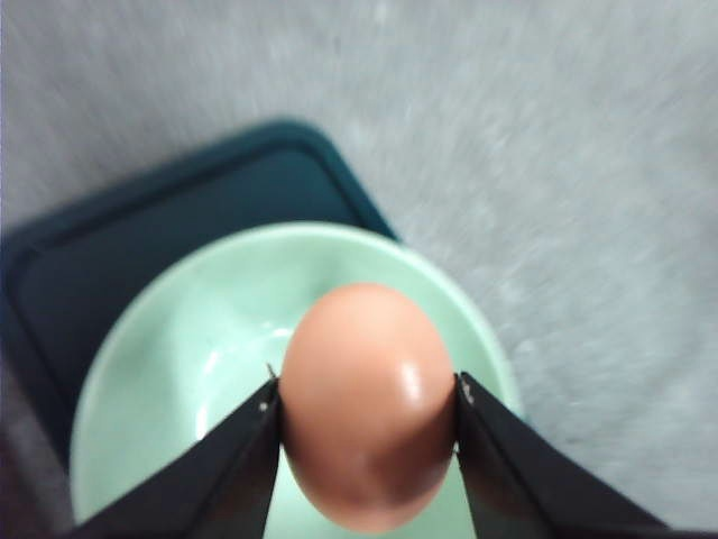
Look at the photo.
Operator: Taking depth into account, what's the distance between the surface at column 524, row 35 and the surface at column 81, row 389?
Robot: Approx. 308 mm.
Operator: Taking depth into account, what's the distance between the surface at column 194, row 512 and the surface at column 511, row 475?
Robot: Approx. 49 mm.
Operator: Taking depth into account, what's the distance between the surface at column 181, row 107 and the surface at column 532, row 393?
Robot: Approx. 221 mm.
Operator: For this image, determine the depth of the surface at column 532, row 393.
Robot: Approx. 246 mm.
